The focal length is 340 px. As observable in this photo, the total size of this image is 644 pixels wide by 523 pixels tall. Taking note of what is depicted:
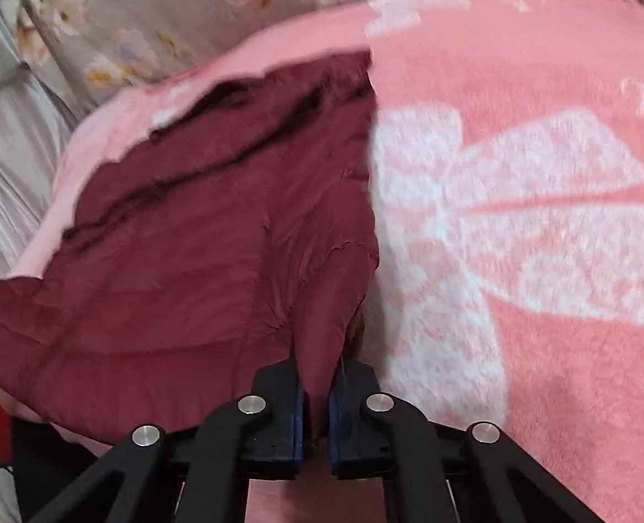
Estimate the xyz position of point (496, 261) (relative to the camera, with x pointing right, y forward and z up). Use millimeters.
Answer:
(91, 162, -1)

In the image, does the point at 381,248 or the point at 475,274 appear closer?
the point at 475,274

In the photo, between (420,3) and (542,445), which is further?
(420,3)

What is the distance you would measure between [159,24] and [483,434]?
100.5 cm

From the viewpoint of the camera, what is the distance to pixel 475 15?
0.424 metres

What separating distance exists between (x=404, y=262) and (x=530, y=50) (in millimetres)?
356

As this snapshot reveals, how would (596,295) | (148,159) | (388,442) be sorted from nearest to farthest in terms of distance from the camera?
(388,442), (596,295), (148,159)

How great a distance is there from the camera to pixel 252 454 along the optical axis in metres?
0.066

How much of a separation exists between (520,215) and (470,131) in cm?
10.5

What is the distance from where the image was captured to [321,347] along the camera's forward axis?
10.1cm

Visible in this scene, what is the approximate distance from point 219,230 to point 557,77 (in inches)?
14.29

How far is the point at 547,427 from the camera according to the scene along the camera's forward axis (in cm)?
10.7

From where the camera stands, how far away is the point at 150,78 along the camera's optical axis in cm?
82.3

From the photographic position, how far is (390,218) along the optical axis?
0.693 ft

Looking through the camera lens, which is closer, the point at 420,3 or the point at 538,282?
the point at 538,282

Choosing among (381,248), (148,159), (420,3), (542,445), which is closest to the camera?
(542,445)

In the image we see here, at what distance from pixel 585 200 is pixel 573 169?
3.6cm

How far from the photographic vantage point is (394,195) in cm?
22.4

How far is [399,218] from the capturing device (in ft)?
0.682

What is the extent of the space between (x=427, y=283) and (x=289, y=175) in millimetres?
145

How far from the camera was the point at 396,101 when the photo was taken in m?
0.325

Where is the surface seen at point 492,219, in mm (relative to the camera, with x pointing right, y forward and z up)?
(98, 179, 24)

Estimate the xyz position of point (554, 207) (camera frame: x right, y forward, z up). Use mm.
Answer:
(138, 167, 31)
